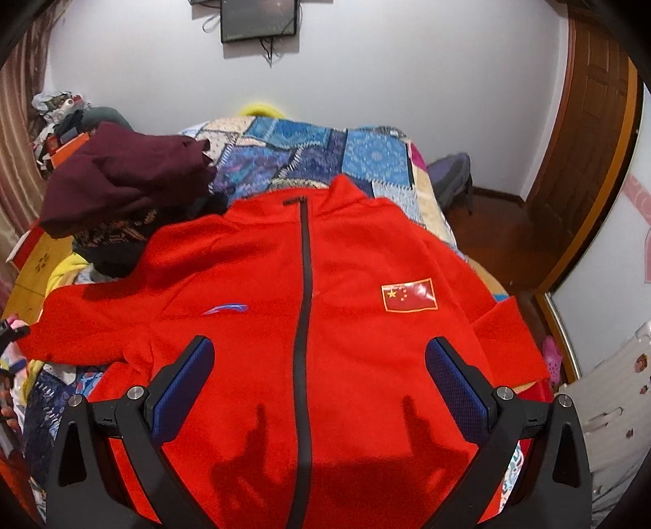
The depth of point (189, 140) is three hundred forty-eight millimetres.
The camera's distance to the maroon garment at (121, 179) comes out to two hundred forty millimetres.
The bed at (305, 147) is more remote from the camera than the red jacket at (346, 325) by three hundred eighty-three millimetres.
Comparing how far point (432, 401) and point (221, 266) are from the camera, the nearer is point (432, 401).
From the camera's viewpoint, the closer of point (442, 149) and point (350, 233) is point (350, 233).
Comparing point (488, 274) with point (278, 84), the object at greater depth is point (278, 84).
